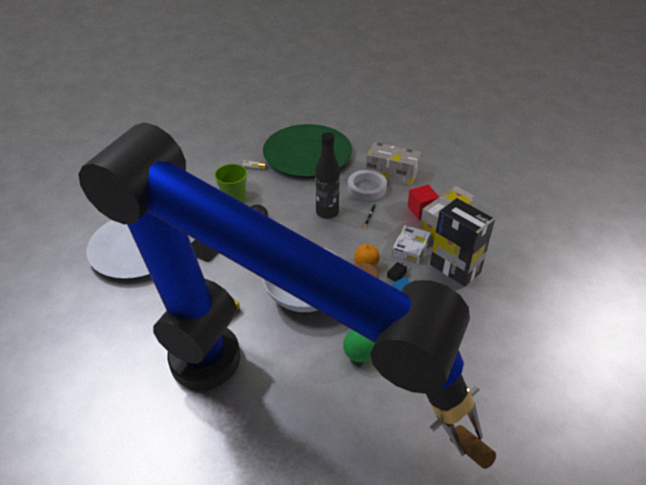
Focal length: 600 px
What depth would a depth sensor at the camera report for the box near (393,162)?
~1.59 m
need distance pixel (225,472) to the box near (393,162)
~0.90 m
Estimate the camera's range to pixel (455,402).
~0.89 m
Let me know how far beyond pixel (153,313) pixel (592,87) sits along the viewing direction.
~0.70 m
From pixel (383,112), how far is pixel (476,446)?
~1.19 m
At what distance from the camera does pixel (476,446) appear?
~0.96 m
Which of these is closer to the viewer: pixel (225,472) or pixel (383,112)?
Pixel (225,472)
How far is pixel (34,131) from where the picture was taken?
~1.82 m
